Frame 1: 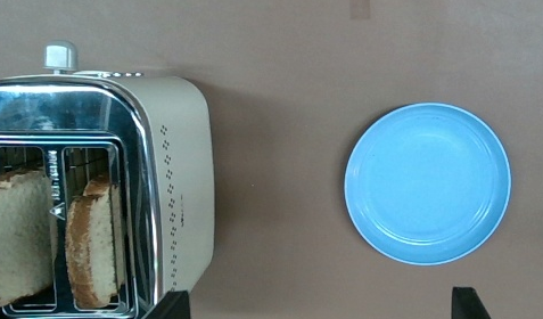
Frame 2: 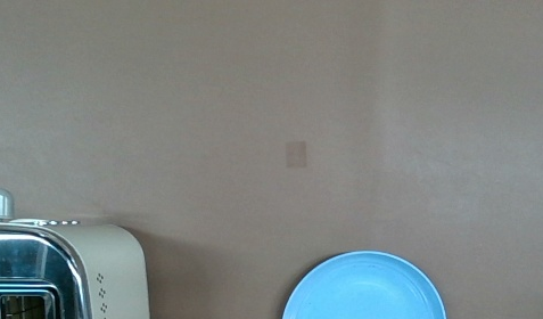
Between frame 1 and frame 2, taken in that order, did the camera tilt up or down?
up
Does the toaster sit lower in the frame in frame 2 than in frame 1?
yes
